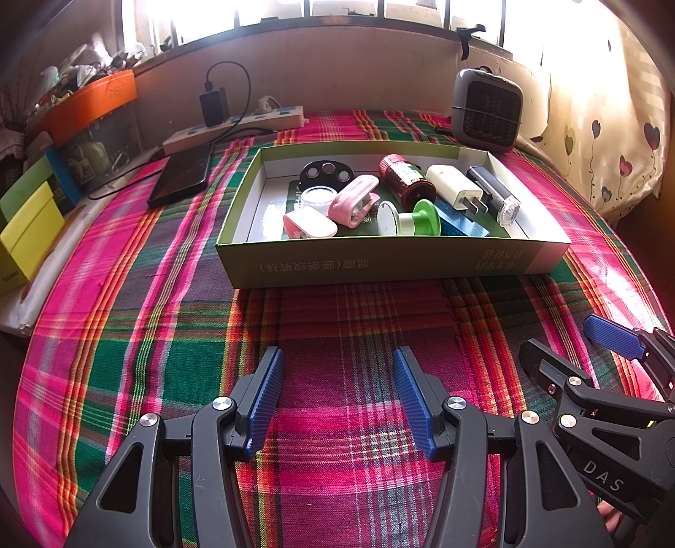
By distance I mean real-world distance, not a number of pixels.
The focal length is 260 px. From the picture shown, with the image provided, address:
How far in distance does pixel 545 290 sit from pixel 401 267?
0.121m

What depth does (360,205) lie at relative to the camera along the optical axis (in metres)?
0.176

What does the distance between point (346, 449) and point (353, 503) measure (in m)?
0.026

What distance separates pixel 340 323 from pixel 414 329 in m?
0.041

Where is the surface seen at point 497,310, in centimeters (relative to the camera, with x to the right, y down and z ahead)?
(10.1, 1.5, 14.1)

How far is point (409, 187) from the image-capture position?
176 mm

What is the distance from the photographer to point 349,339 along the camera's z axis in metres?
0.133

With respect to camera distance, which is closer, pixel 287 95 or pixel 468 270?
pixel 468 270

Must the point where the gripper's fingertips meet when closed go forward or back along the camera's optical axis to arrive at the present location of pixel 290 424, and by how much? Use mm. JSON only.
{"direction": "back", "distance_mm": 26}

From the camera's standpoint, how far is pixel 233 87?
371 mm

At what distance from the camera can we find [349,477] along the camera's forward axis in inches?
3.51

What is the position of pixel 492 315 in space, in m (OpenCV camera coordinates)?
(0.096, 0.018, 0.138)

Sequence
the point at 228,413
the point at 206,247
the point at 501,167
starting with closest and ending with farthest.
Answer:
1. the point at 228,413
2. the point at 206,247
3. the point at 501,167

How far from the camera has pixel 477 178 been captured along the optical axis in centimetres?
20.1

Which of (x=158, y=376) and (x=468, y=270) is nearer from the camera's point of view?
(x=158, y=376)

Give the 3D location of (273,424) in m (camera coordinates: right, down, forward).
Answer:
(-0.029, 0.063, 0.105)

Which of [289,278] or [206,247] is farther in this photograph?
[206,247]

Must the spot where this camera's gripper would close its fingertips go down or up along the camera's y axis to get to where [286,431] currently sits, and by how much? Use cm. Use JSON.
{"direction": "down", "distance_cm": 3.1}

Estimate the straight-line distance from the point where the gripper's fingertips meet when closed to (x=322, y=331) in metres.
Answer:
0.014

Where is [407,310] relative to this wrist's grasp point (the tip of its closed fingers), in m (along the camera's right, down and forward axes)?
(0.040, -0.021, 0.012)

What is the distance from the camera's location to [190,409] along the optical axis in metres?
0.106

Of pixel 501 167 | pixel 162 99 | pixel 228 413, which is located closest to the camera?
pixel 228 413

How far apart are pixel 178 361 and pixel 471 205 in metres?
0.230

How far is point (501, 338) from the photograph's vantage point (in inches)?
5.05

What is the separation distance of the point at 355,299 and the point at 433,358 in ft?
0.178

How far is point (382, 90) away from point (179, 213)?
17.74 inches

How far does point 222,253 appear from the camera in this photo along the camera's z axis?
0.417ft
